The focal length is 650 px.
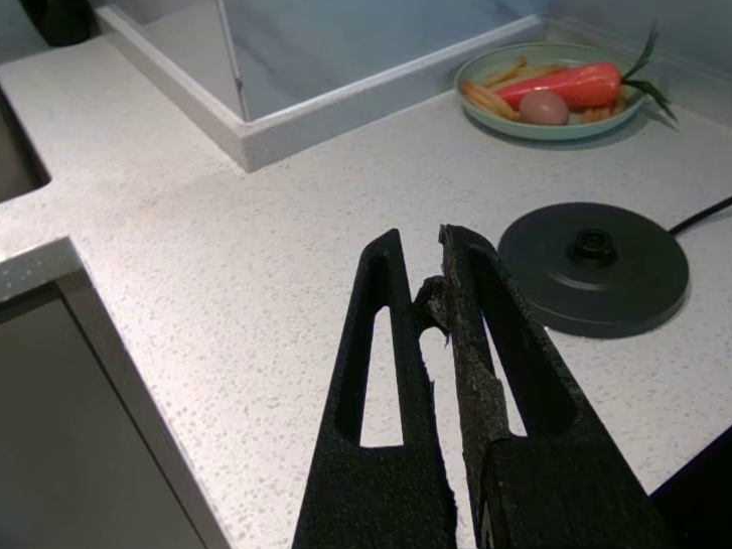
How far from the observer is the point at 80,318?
0.671 meters

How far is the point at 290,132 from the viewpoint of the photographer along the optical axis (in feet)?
2.146

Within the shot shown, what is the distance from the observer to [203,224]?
0.591 meters

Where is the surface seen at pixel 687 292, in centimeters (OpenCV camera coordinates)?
(23.5, 1.4, 47.1)

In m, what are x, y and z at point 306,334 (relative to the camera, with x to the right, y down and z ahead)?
(-0.043, 0.044, 0.477)

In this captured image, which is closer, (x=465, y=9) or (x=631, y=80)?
(x=631, y=80)

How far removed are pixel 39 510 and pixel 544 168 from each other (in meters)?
0.691

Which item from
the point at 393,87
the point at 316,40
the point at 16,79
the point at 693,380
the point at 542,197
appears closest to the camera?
the point at 693,380

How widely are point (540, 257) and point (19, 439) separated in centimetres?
58.0

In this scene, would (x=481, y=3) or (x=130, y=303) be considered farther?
(x=481, y=3)

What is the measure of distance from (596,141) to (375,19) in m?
0.252

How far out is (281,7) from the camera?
1.948 feet

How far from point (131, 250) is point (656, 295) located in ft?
1.403

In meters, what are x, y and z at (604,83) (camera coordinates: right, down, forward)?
(0.236, -0.189, 0.636)

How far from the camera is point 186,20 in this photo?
645 millimetres

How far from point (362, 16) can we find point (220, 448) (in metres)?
0.443

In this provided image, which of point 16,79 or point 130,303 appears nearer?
point 130,303

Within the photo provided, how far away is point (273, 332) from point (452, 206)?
0.199m

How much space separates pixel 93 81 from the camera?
84.5 centimetres

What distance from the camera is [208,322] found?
49.7cm

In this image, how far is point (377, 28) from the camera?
66.4 cm

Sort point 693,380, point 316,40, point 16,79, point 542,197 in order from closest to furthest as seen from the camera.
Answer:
point 693,380, point 542,197, point 316,40, point 16,79

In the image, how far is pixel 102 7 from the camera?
93.1 cm
